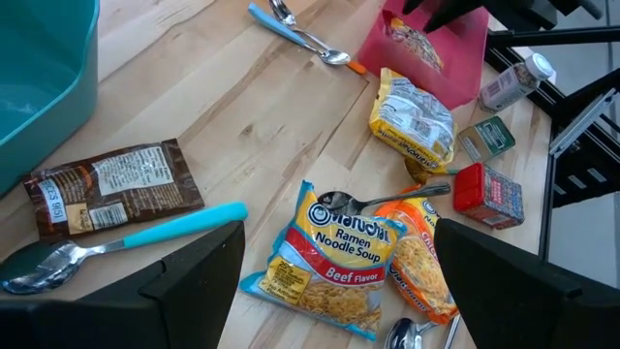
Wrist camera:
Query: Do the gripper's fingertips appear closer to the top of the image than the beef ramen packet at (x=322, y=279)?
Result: yes
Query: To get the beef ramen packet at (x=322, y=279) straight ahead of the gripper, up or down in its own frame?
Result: down
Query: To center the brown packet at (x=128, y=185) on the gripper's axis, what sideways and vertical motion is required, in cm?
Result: 17.3 centimetres to the left, 4.5 centimetres down
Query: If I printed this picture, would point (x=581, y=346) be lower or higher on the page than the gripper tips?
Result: lower
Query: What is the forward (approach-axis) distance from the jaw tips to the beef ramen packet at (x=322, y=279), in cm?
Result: 13.5 centimetres
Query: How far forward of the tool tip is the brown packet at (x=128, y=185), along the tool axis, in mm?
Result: 158 millimetres
